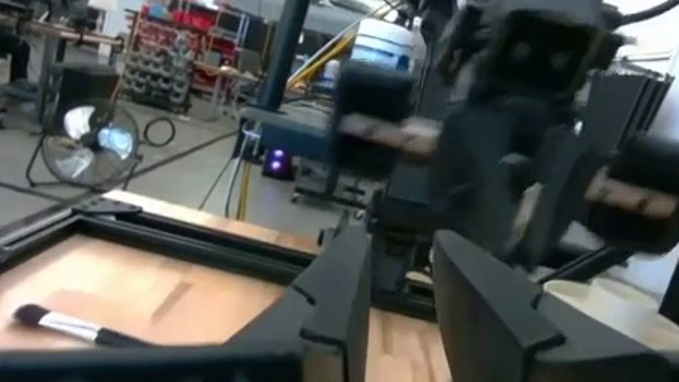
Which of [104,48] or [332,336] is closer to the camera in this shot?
[332,336]

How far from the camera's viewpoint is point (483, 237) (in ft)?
0.70

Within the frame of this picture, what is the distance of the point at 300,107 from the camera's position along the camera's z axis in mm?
1068

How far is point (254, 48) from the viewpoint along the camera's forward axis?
187.22 inches

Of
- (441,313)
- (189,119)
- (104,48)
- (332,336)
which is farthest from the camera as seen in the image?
(189,119)

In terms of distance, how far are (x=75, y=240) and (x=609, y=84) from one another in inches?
161.35

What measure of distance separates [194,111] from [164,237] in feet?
14.88

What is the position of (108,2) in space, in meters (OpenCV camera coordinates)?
(-2.127, -1.744, 4.460)

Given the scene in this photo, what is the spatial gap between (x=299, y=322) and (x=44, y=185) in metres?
3.24

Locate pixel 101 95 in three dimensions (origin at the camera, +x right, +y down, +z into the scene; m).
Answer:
(-1.703, -0.689, 3.506)

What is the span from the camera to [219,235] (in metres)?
0.62

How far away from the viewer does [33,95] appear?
367.1 centimetres

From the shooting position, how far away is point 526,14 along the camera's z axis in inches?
8.66

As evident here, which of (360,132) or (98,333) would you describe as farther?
(98,333)

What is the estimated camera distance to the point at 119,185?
3.00m

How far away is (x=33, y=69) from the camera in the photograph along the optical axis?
3.83 metres

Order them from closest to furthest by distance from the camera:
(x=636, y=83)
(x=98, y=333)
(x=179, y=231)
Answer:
(x=98, y=333) → (x=179, y=231) → (x=636, y=83)

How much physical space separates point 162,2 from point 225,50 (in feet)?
2.39

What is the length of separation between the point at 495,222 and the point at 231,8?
16.170ft

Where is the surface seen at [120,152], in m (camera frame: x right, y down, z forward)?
(-1.298, -0.235, 2.930)

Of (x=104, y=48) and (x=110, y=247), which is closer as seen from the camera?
(x=110, y=247)

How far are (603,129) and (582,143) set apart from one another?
13.322 feet

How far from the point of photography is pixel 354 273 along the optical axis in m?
0.08
